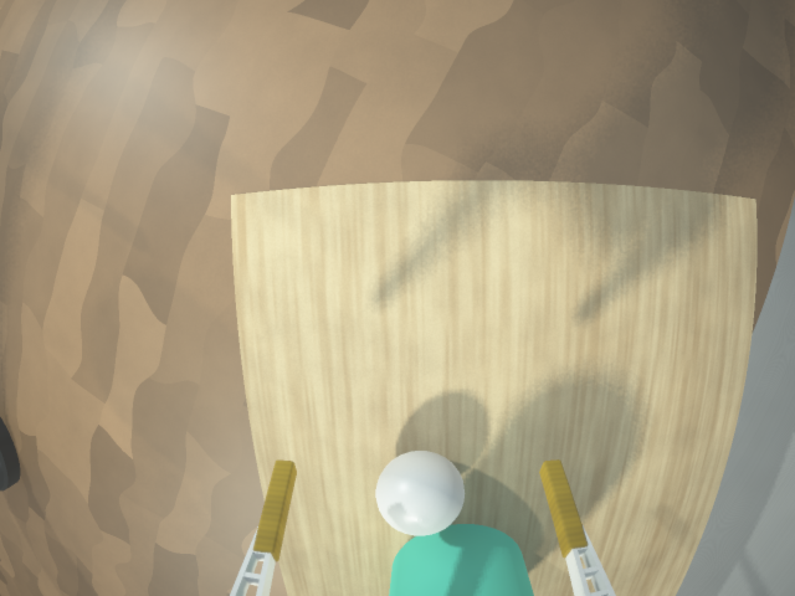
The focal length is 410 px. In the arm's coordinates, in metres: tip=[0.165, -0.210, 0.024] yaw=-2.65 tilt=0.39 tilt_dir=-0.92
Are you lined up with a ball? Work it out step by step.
Ball: pixel (420, 493)
Spot straight below the gripper: (421, 409)
Gap right in the image ~ 0.001 m
Gap up in the image ~ -0.024 m
Image right, in the arm's axes = (cos(yaw), sin(yaw)) = (cos(-2.65), sin(-2.65)) = (-0.882, -0.472)
Image up, in the arm's axes = (-sin(yaw), cos(yaw)) = (0.472, -0.882)
Move = gap right * image right + gap up * image up = 0.001 * (-0.882, -0.472) + (-0.024) * (0.472, -0.882) = (-0.012, 0.021) m
Goal = tip + move = (0.165, -0.210) + (-0.012, 0.021) = (0.153, -0.189) m
Distance to move = sqrt((-0.012)**2 + 0.021**2) = 0.024 m
Lined up (within 0.02 m)? 0.024 >= 0.02, so no
